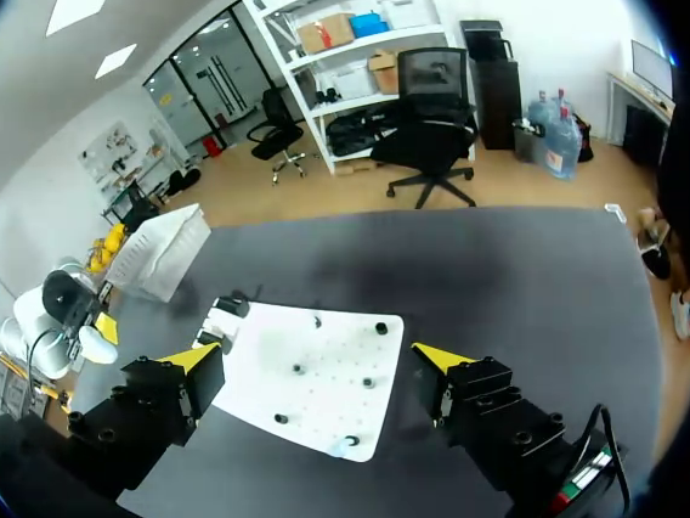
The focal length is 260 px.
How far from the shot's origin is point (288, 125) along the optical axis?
6.786 feet

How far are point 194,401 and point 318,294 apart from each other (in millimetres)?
271

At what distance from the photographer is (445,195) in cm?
145.5

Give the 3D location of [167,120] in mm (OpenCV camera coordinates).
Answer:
(-3476, -2786, 3664)

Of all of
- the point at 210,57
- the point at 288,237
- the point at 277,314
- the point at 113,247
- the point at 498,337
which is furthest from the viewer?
the point at 210,57

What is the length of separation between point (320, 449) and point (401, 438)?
0.260 feet

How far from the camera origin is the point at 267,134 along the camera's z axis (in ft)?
6.63

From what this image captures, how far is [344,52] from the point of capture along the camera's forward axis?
1.55 metres

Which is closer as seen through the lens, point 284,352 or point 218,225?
point 284,352

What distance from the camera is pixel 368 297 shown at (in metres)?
0.31

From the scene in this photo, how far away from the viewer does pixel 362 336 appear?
272 mm

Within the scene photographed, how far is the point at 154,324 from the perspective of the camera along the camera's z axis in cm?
41.4

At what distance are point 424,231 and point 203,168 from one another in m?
4.76

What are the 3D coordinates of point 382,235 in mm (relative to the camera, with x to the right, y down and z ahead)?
(54, -35, 374)

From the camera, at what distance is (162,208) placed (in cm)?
338.1

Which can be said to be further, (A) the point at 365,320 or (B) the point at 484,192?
(B) the point at 484,192

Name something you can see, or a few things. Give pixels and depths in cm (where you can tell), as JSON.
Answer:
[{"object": "box", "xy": [159, 249]}, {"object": "board", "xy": [316, 401], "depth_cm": 23.6}]

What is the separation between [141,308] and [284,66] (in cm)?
175.7
